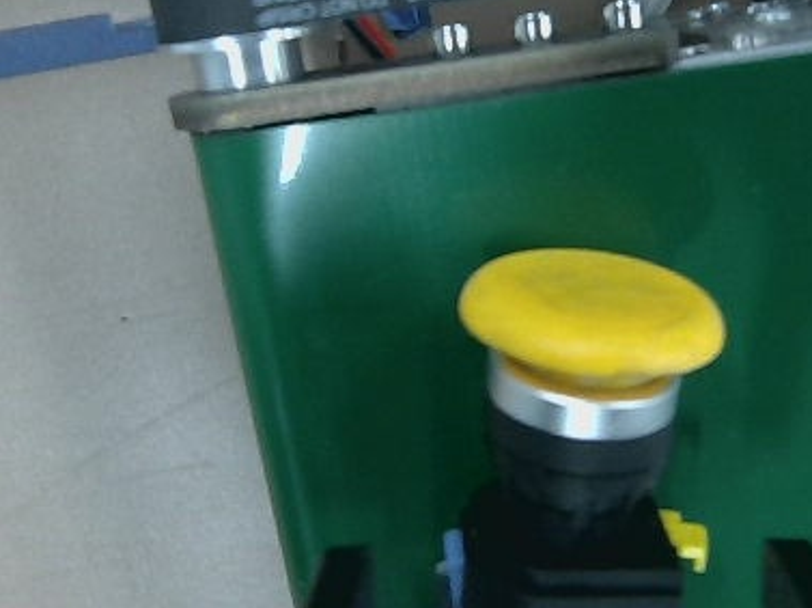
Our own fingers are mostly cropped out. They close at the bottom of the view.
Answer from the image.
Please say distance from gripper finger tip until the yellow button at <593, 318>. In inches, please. Looks like 1.8 in.
